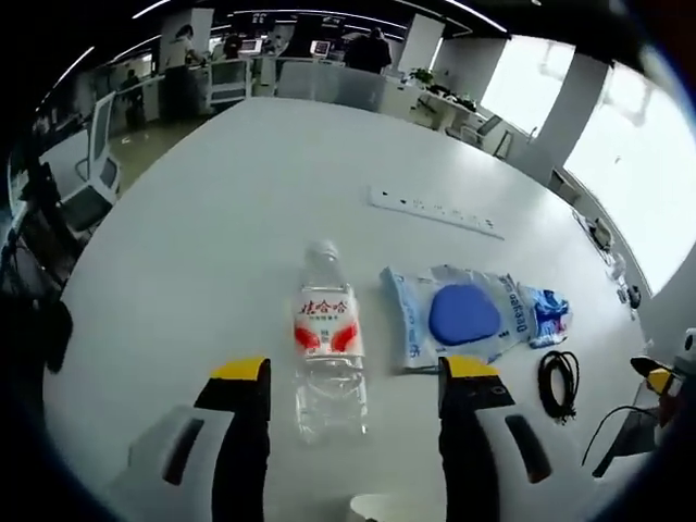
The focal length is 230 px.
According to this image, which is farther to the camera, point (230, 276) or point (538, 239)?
point (538, 239)

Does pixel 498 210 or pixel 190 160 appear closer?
pixel 190 160

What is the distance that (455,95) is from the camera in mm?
2542

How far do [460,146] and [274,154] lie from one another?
70.0 cm

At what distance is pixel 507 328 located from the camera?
0.239 meters

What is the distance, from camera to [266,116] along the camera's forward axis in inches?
20.41

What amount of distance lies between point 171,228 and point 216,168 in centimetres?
15.4

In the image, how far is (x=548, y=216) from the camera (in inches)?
23.36

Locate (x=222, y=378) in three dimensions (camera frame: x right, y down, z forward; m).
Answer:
(-0.059, 0.054, 0.079)

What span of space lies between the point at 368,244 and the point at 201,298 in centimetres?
20.5

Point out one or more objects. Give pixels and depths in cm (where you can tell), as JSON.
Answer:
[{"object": "clear water bottle", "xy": [326, 338]}, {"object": "coiled black cable", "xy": [559, 383]}, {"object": "white counter", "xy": [216, 216], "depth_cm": 26.1}, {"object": "blue-disc packet", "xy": [458, 315], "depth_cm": 23.5}]

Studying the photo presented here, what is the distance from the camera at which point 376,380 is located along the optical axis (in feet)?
0.607

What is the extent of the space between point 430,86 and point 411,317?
367.9cm

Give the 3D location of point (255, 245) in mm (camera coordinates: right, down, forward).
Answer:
(-115, -15, 248)

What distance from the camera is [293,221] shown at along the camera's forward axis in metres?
0.285

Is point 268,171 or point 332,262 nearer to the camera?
point 332,262

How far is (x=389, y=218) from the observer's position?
0.332m

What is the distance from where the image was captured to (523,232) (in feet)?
1.443
